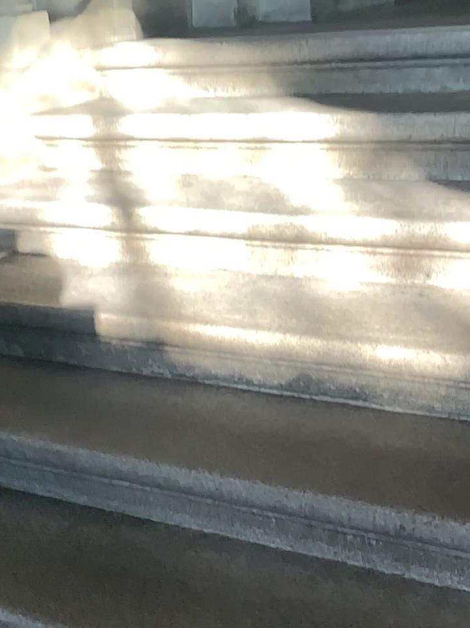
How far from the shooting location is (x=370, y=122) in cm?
250

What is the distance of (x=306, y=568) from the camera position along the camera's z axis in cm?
168

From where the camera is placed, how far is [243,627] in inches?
60.4

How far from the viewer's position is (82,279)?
2347mm

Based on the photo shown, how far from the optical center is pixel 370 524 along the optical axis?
1.61 m

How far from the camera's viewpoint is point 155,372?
6.82 feet

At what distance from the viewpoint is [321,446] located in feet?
5.88

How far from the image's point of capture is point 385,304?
6.68ft

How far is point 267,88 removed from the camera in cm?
276

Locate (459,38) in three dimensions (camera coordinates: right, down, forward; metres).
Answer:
(0.54, -0.66, 2.58)

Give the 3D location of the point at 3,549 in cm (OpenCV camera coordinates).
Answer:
(-41, 41, 180)

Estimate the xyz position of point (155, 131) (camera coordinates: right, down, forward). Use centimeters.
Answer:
(-21, -47, 273)
